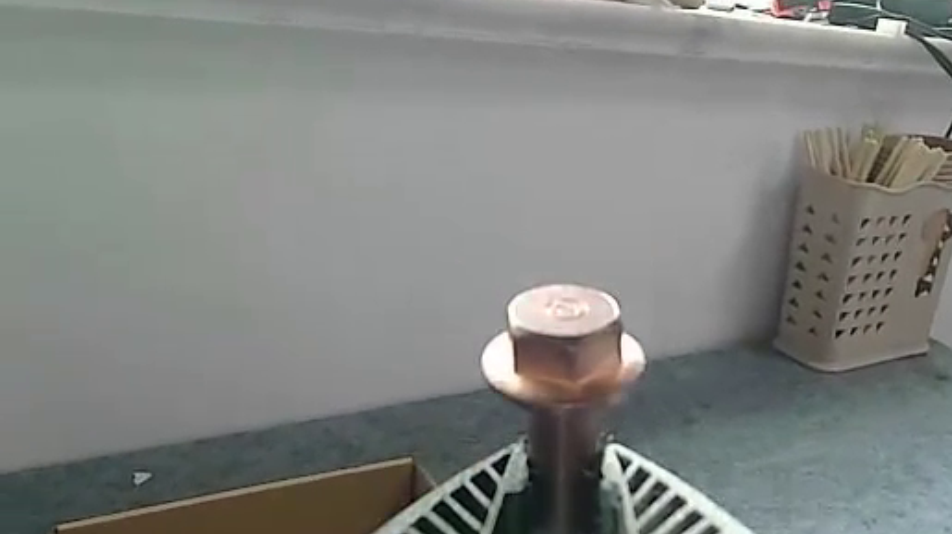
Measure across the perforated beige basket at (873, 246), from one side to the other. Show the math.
Physical span ~ 13.5 cm
Edge pixels: (789, 258), (941, 280)
Span in the image = sqrt((941 - 789)**2 + (280 - 258)**2) = 154 px
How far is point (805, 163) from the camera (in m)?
0.655
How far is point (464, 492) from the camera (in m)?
0.116
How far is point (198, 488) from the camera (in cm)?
45.1
